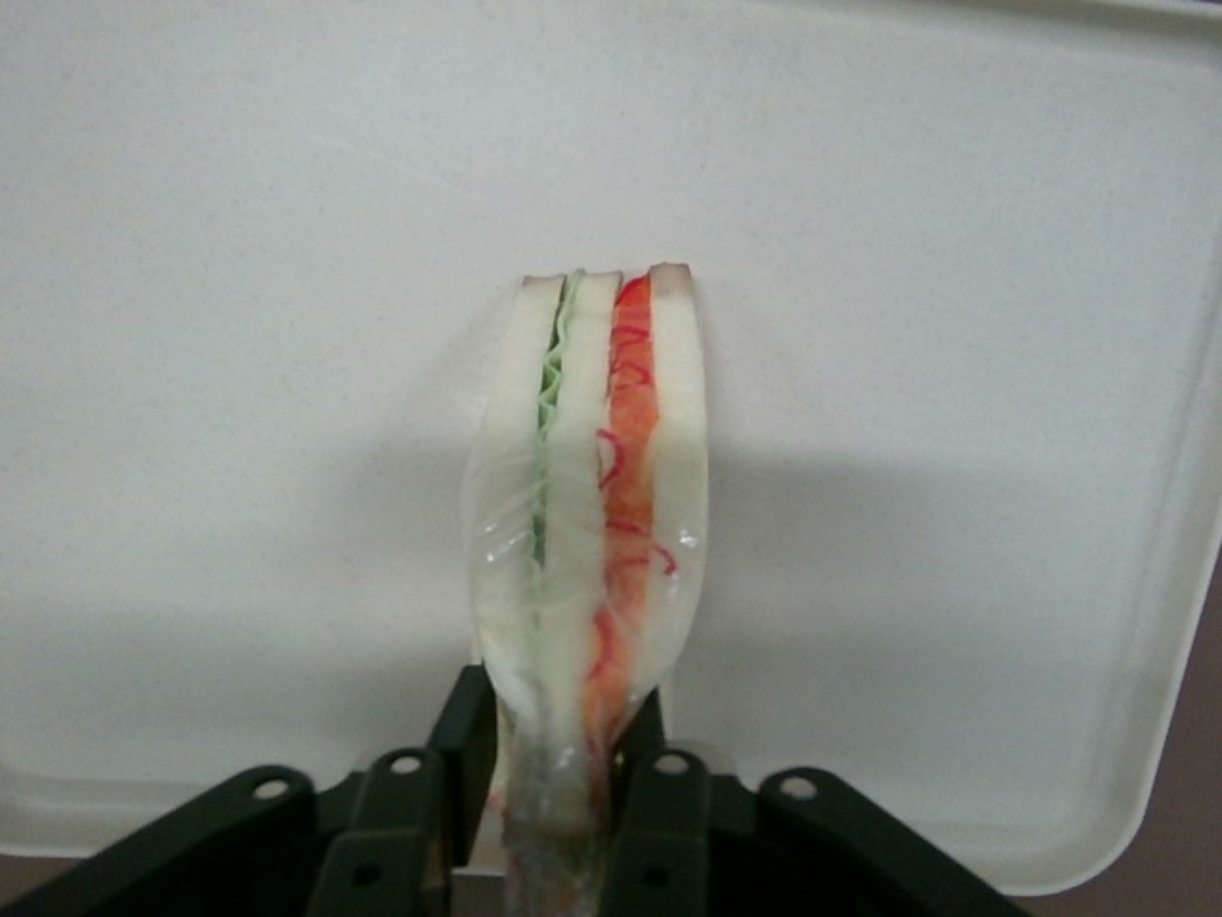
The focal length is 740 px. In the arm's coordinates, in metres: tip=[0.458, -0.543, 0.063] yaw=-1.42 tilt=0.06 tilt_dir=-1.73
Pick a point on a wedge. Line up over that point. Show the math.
Wedge: pixel (590, 497)
Spot straight below the gripper: (561, 705)
Error right in the picture ≈ 0.007 m
Error up in the picture ≈ 0.050 m
Picture right, in the arm's axes = (cos(yaw), sin(yaw)) = (cos(-1.42), sin(-1.42)) = (0.150, -0.989)
Picture up, in the arm's axes = (-sin(yaw), cos(yaw)) = (0.989, 0.150)
Move = error right × picture right + error up × picture up = 0.007 × (0.150, -0.989) + 0.050 × (0.989, 0.150) = (0.051, 0.001) m
Goal = tip + move = (0.458, -0.543) + (0.051, 0.001) = (0.509, -0.542) m
Distance to move = √(0.051² + 0.001²) = 0.051 m
Lined up already (within 0.02 m)? 0.051 ≥ 0.02, so no
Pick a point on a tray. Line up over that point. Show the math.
Tray: pixel (230, 383)
Spot straight below the gripper: (561, 705)
Error right in the picture ≈ -0.090 m
Error up in the picture ≈ 0.068 m
Picture right, in the arm's axes = (cos(yaw), sin(yaw)) = (cos(-1.42), sin(-1.42)) = (0.150, -0.989)
Picture up, in the arm's axes = (-sin(yaw), cos(yaw)) = (0.989, 0.150)
Move = error right × picture right + error up × picture up = -0.090 × (0.150, -0.989) + 0.068 × (0.989, 0.150) = (0.054, 0.099) m
Goal = tip + move = (0.458, -0.543) + (0.054, 0.099) = (0.512, -0.444) m
Distance to move = √(0.054² + 0.099²) = 0.113 m
Lined up already (within 0.02 m)? 0.113 ≥ 0.02, so no
